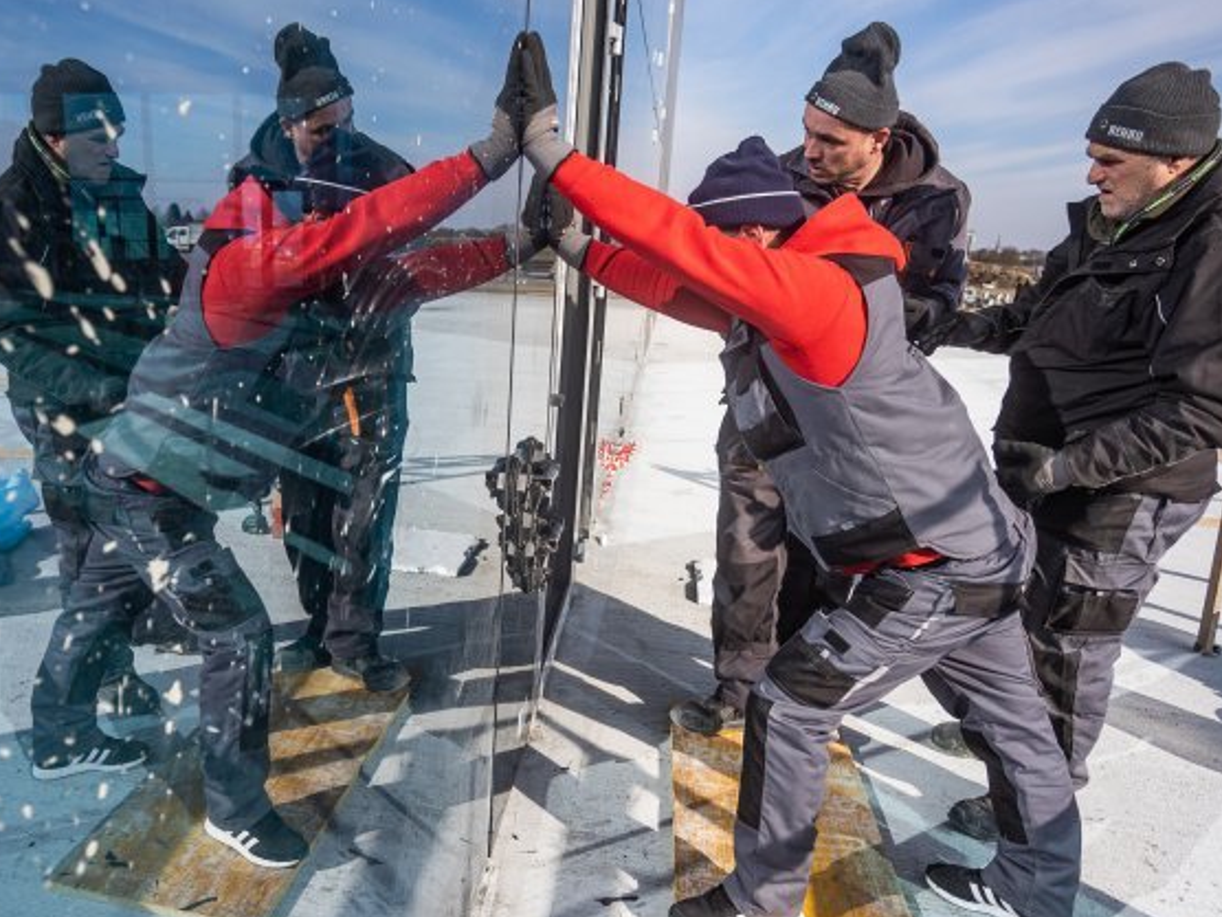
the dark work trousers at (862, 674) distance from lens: 170.4 cm
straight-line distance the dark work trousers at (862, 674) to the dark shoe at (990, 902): 62.7 cm
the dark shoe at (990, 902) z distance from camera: 193.2 cm
